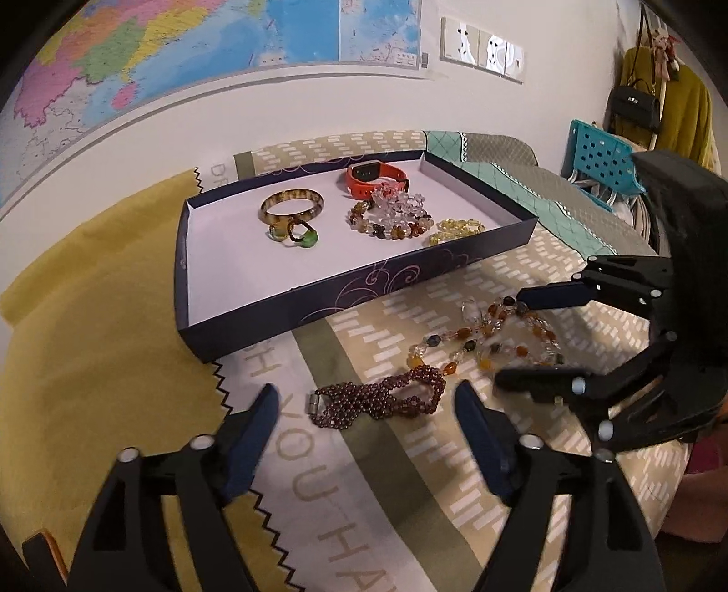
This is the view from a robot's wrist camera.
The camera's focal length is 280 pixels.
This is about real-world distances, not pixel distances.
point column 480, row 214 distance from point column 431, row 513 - 27.5cm
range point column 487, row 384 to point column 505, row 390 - 1.2cm
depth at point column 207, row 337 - 13.3cm
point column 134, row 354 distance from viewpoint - 14.2cm
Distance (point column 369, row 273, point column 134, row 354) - 17.0cm
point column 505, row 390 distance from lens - 13.7cm
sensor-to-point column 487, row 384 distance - 14.1cm
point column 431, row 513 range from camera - 9.8cm
